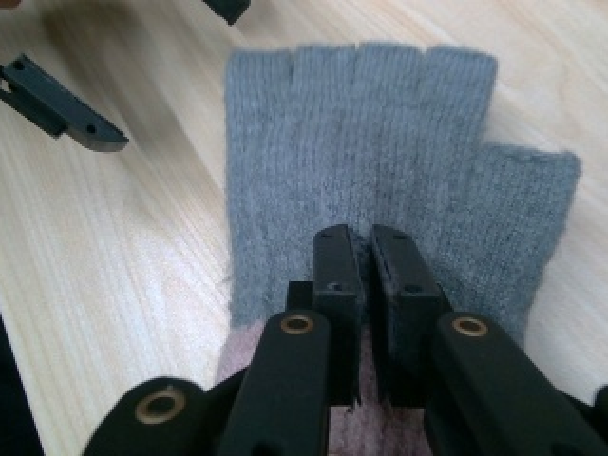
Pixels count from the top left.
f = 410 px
Estimate how far from the lens the grey fingerless knit glove at (363, 133) is.
4.8in
Does the point at (88, 57) or the point at (194, 308) sit farther from the camera?
The point at (88, 57)
What's the camera depth reading for the point at (116, 120)?
8.0in
Is the gap between the camera and the point at (202, 67) smaller than 4in? Yes or no?
No
what depth is the point at (160, 371) at
6.1in
